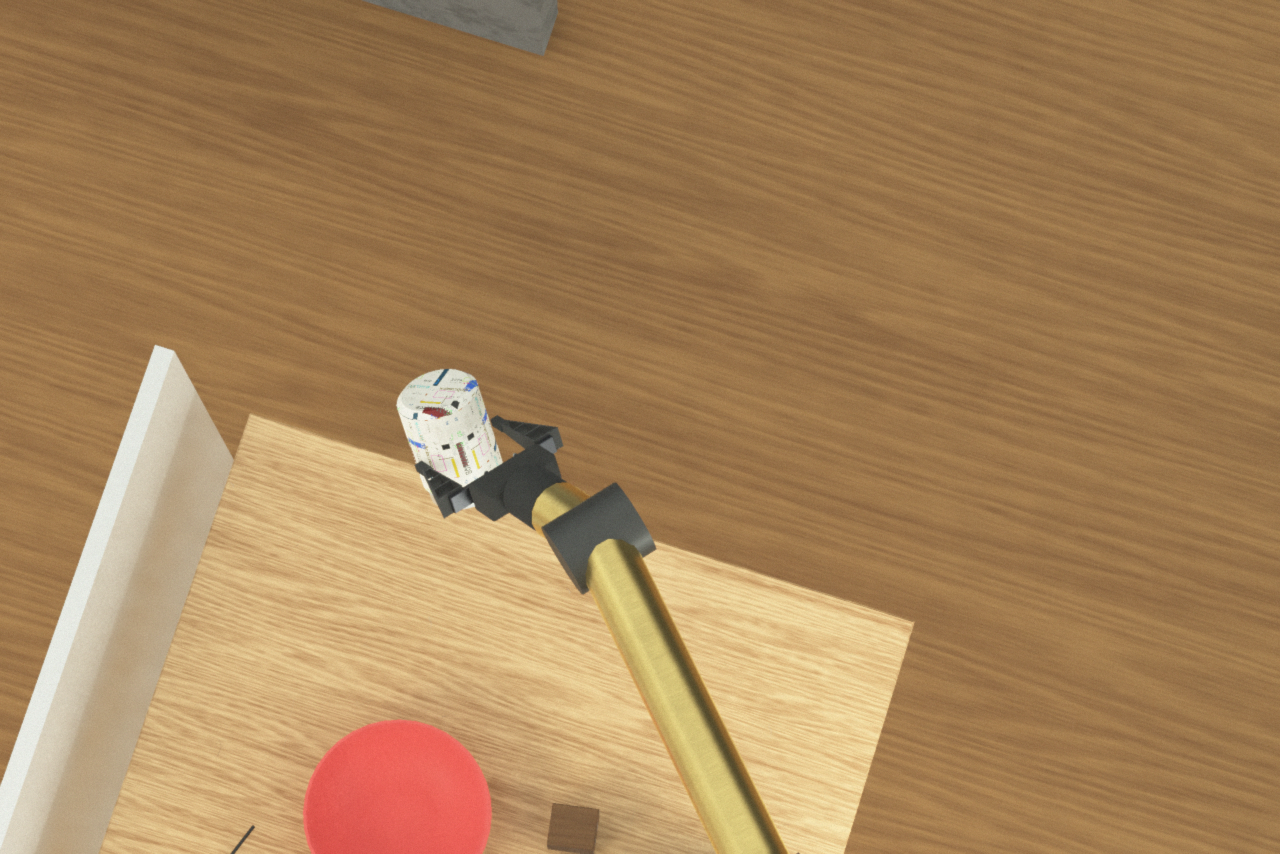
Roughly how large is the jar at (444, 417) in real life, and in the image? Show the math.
Actual span ≈ 11.4 cm
Endpoints: (429, 372), (466, 484)
Apparent span = sqrt((466 - 429)^2 + (484 - 372)^2) = 118 px
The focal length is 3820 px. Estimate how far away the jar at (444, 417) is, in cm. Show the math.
Distance = focal length * actual span / apparent span = 3820 * 11.4 / 118 = 369.1 cm
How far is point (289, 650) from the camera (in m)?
3.877
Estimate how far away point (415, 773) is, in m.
3.847
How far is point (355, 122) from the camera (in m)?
4.948
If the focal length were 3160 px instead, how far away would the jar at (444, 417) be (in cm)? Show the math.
Distance = focal length * actual span / apparent span = 3160 * 11.4 / 118 = 305.3 cm
